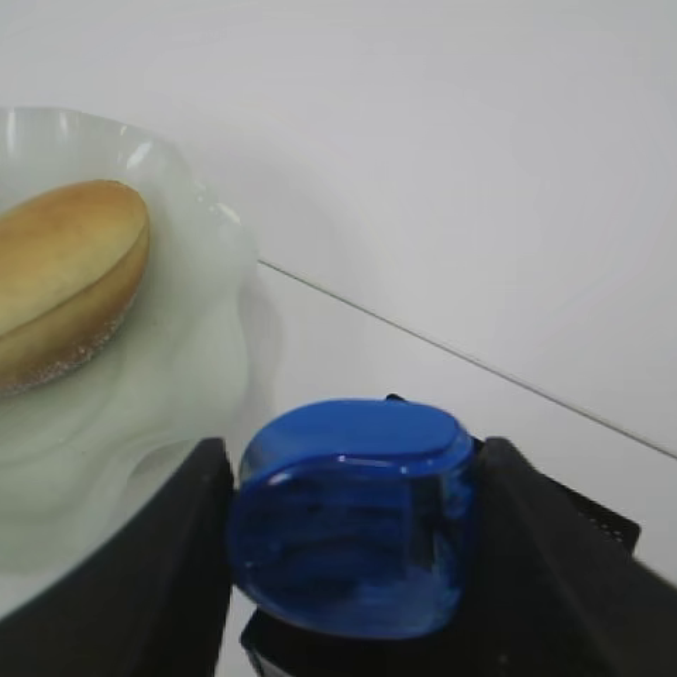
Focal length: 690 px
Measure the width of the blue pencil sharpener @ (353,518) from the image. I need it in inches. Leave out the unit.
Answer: 1.4
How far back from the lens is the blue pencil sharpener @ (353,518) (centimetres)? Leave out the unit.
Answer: 10.7
